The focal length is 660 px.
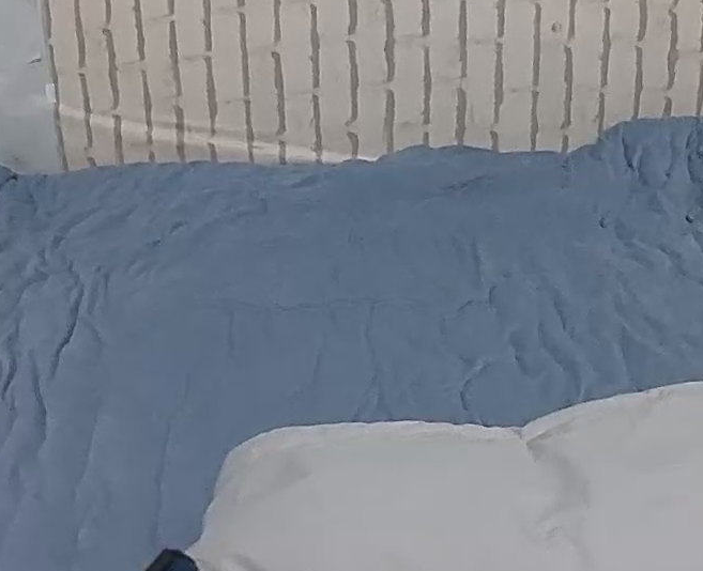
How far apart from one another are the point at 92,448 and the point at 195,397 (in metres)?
0.126

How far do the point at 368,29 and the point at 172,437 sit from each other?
99.4 cm

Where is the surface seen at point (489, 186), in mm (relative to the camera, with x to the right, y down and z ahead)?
(250, -185, 1188)

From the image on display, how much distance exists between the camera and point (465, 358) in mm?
708

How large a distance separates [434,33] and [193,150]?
0.585 metres

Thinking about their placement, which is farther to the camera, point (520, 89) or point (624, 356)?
point (520, 89)

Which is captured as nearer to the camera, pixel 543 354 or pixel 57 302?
pixel 543 354

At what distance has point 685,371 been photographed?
0.633m

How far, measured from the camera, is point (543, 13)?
1.266 metres

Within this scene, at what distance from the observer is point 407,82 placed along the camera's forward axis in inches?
53.58

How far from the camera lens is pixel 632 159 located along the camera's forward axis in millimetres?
1194

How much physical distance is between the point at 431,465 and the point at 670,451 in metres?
0.140

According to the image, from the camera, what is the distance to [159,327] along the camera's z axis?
82.1 centimetres

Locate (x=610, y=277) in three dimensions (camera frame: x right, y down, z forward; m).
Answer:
(0.350, -0.015, 0.848)

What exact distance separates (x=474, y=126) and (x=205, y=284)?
0.745 m

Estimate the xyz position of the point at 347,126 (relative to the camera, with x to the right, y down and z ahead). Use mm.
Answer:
(-16, -347, 1413)

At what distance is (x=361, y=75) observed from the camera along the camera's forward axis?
136.1 centimetres

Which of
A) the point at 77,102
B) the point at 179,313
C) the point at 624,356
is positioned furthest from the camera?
the point at 77,102

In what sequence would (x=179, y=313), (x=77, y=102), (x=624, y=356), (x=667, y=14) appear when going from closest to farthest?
(x=624, y=356)
(x=179, y=313)
(x=667, y=14)
(x=77, y=102)

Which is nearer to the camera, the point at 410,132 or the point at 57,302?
the point at 57,302

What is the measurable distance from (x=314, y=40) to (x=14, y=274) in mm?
758

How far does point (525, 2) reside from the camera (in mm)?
1260

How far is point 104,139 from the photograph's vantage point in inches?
56.54
